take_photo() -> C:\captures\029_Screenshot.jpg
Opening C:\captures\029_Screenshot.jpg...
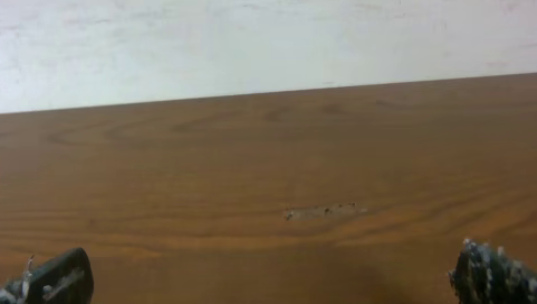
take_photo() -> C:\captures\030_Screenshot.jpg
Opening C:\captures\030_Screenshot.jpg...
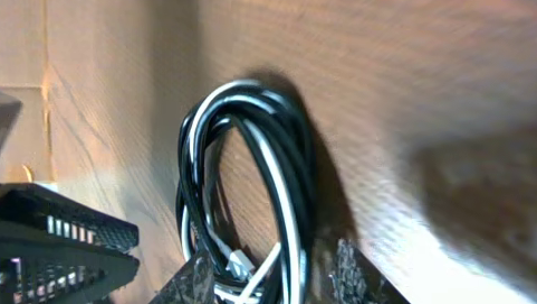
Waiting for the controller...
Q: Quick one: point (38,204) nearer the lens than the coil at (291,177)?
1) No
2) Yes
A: 1
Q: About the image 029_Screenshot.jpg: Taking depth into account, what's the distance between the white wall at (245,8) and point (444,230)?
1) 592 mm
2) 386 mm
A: 2
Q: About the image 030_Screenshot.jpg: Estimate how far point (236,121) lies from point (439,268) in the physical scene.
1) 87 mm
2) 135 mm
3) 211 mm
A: 1
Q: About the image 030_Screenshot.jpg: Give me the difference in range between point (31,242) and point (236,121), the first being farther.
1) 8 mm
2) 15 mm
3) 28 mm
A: 3
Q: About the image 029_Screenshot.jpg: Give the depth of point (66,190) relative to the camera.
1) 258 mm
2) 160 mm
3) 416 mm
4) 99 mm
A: 3
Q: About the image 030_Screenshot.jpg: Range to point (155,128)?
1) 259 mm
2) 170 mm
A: 1
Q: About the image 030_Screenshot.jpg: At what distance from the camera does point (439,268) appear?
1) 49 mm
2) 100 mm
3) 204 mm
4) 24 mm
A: 2
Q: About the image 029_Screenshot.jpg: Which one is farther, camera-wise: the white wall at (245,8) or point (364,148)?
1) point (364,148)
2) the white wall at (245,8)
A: 2
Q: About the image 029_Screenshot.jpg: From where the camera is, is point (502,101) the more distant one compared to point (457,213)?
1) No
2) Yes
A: 2
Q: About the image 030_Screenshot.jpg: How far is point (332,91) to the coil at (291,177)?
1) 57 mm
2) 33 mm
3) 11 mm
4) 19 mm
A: 2
